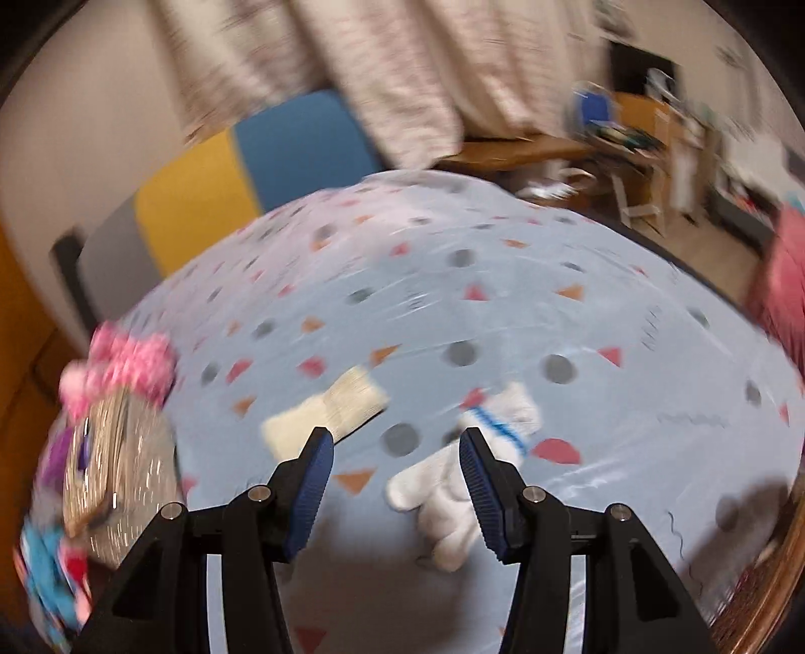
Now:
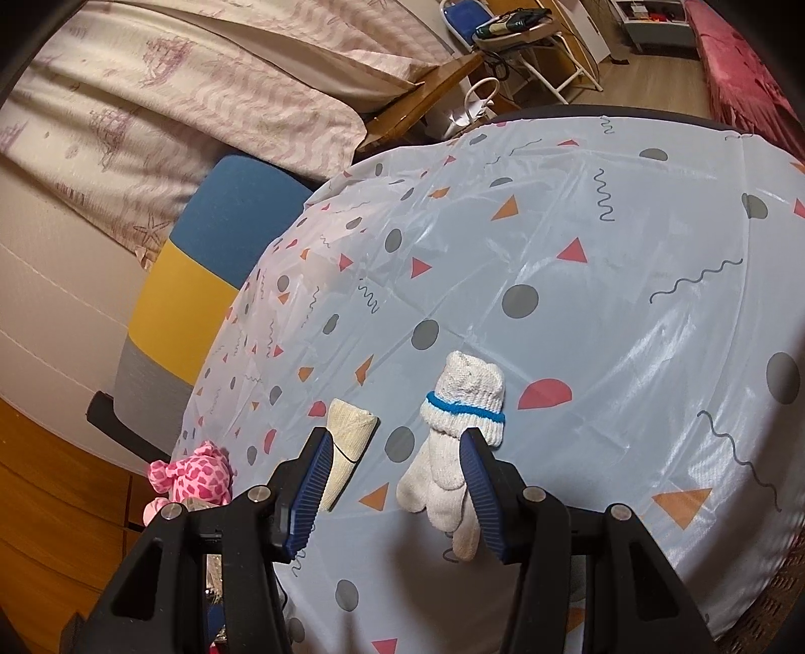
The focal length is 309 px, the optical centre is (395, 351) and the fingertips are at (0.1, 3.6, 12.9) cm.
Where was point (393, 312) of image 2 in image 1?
[435, 318]
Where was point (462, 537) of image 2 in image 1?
[450, 546]
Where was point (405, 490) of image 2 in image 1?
[399, 486]
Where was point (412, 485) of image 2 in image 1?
[411, 482]
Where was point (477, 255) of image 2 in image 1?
[533, 313]
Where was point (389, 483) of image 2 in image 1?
[375, 471]
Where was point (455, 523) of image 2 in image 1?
[448, 531]
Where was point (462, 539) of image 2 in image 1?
[449, 548]
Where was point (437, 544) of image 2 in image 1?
[412, 547]
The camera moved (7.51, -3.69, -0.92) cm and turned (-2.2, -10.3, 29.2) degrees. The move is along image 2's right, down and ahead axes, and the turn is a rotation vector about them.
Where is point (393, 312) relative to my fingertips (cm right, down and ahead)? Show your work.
Same point in image 1: (435, 318)
Lens distortion: small
With the camera's turn undone = (435, 318) rotated by (2.2, 10.3, -29.2) degrees = (466, 275)
Parallax in x = 466 - 393 = 73 px
Pixels from centre = 466 - 395 = 71 px
Depth = (focal length * move right - pixels from centre * move ahead) / parallax = (309 * 7.51 - 71 * (-0.92)) / 73 = (2320.59 - (-65.32)) / 73 = 2385.91 / 73 = 32.7 cm
Right of the camera = (x - centre x) * depth / focal length = (393 - 395) * 32.7 / 309 = -0.2 cm
Down from the camera = (y - centre y) * depth / focal length = (312 - 351) * 32.7 / 309 = -4.1 cm
Offset = (right, down, depth) - fingertips = (-0.2, -4.1, 32.7) - (0.1, 3.6, 12.9) = (-0.3, -7.7, 19.8) cm
Between the fingers? no
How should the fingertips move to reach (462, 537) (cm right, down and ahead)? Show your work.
Same point in image 1: (450, 546)
Lens distortion: too large to triangulate
Depth by eye ≈ 16.2 cm
Right of the camera ≈ 4.1 cm
Down from the camera ≈ 11.4 cm
Offset = (right, down, depth) - fingertips = (4.1, 11.4, 16.2) - (0.1, 3.6, 12.9) = (4.0, 7.8, 3.3) cm
Between the fingers? no
